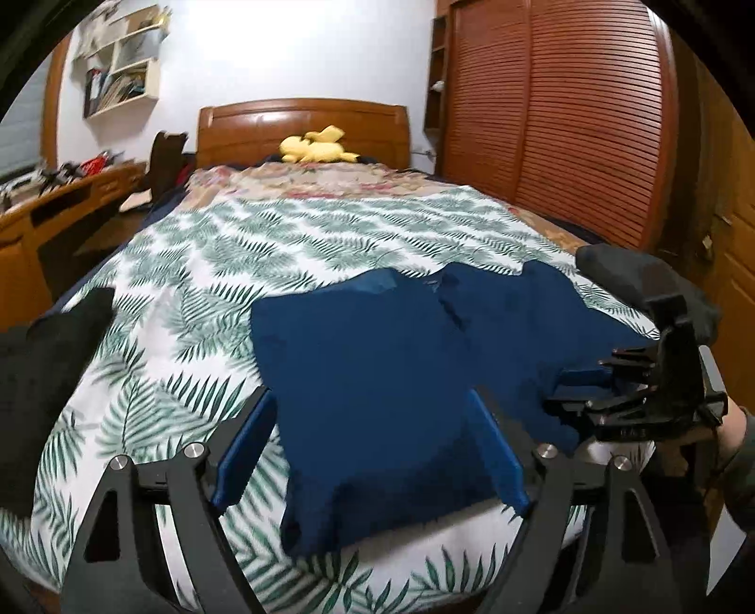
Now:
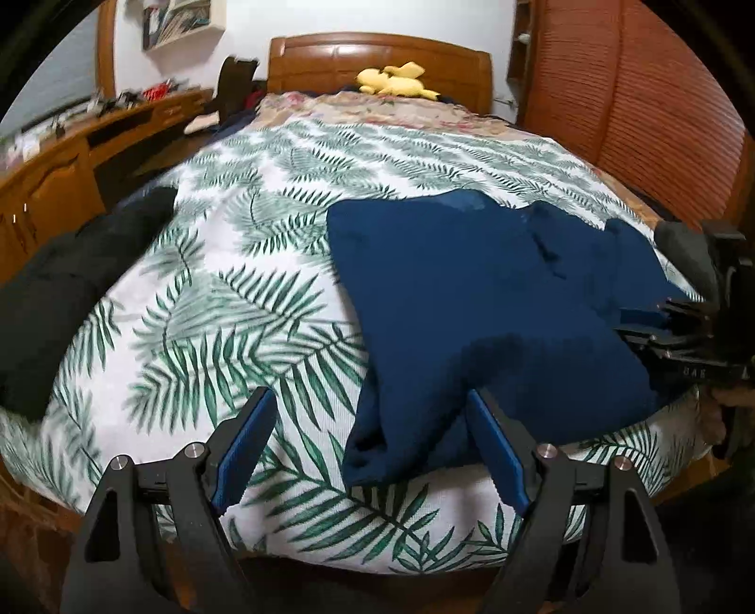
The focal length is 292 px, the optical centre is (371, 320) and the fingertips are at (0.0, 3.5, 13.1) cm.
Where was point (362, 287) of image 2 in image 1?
[283, 389]
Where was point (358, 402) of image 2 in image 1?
[286, 492]
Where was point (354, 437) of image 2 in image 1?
[287, 523]
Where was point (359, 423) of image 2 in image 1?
[287, 509]
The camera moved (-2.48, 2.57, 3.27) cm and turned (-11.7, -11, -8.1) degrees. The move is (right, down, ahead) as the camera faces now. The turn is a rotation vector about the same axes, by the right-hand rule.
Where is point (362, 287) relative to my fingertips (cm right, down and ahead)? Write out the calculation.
Match in image 1: (283, 389)
Lens distortion: too large to triangulate
Estimated depth ≈ 19.3 cm
Right of the camera = (x - centre x) · depth / focal length = (362 - 371) · 19.3 / 292 = -0.6 cm
Down from the camera = (y - centre y) · depth / focal length = (287 - 320) · 19.3 / 292 = -2.2 cm
Offset = (right, down, depth) - fingertips = (-0.6, -2.2, 19.3) - (0.0, 3.5, 13.1) = (-0.6, -5.7, 6.2) cm
Between the fingers? no
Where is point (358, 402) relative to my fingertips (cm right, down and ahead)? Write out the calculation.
Match in image 1: (286, 492)
Lens distortion: too large to triangulate
Estimated depth ≈ 14.6 cm
Right of the camera = (x - centre x) · depth / focal length = (358 - 371) · 14.6 / 292 = -0.6 cm
Down from the camera = (y - centre y) · depth / focal length = (402 - 320) · 14.6 / 292 = 4.1 cm
Offset = (right, down, depth) - fingertips = (-0.6, 4.1, 14.6) - (0.0, 3.5, 13.1) = (-0.6, 0.6, 1.5) cm
Between the fingers? maybe
